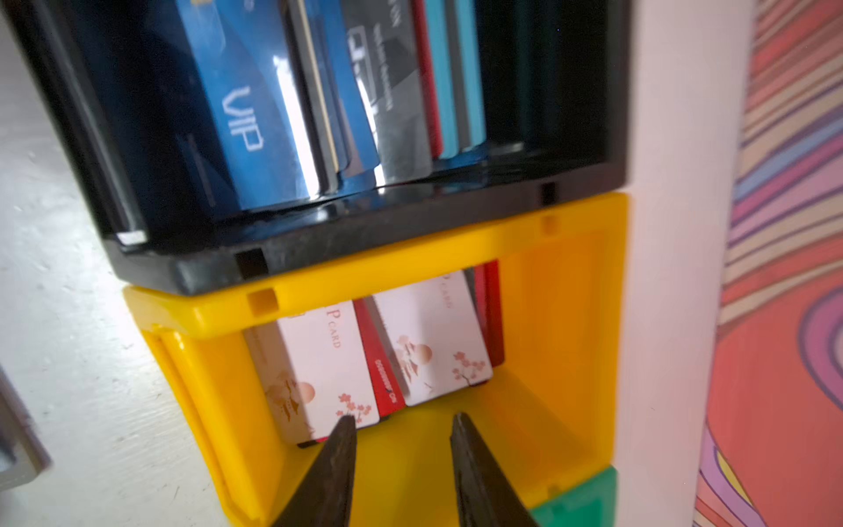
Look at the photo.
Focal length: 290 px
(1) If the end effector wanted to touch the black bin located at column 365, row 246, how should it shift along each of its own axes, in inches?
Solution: 0.4 in to the left, then 2.2 in up, then 0.5 in forward
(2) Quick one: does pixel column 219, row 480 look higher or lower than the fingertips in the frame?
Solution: Lower
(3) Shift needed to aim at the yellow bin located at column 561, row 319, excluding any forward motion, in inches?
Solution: 2.9 in to the right, then 0.2 in up
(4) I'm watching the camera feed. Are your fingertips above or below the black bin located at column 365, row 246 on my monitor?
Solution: Below
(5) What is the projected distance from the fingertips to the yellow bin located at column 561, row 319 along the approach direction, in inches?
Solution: Around 1.9 in
